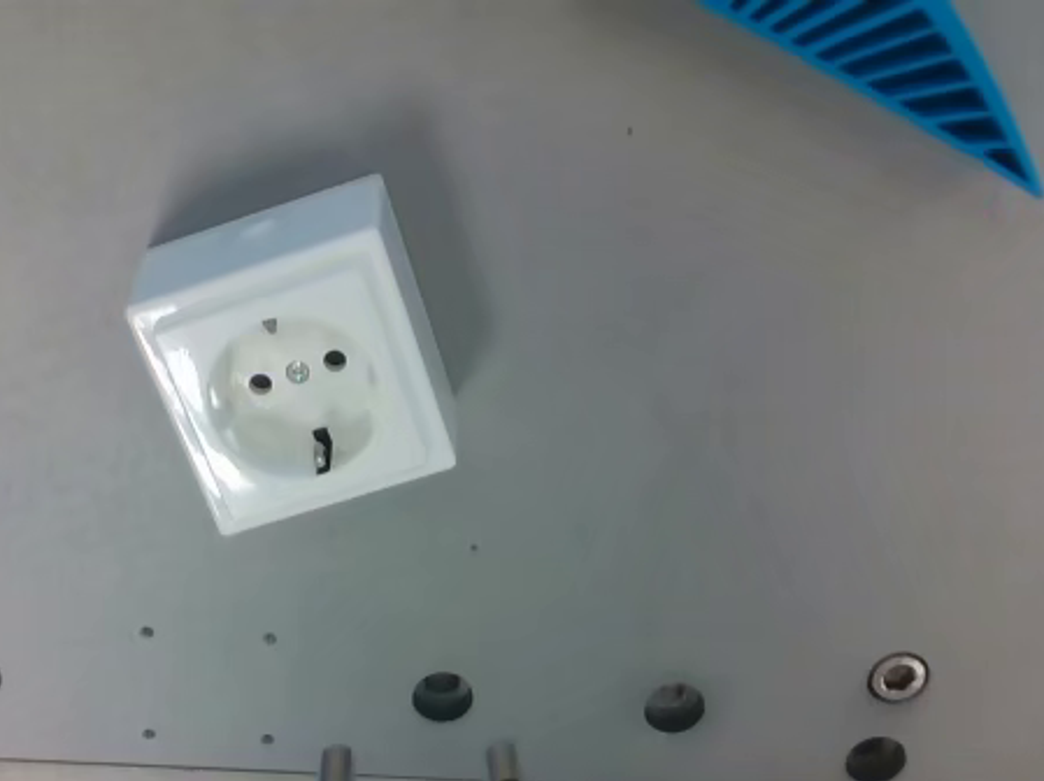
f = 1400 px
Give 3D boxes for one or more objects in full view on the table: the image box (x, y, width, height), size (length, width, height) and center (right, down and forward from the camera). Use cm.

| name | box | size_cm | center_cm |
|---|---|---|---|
| white power socket | [128, 177, 328, 358] | [6.2, 6.2, 5.0] | [-5.3, -1.1, 34.2] |

